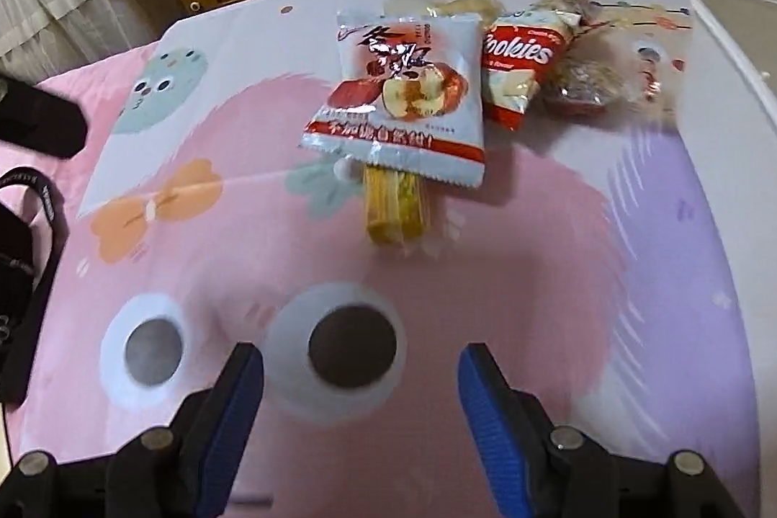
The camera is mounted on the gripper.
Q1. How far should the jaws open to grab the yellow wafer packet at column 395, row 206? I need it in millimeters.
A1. around 29 mm

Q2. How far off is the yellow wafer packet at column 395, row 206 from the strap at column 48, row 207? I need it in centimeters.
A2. around 56 cm

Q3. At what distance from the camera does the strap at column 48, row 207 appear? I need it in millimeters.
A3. around 518 mm

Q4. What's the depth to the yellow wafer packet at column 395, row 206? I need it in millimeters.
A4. around 211 mm

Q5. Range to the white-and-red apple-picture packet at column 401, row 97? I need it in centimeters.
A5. around 22 cm

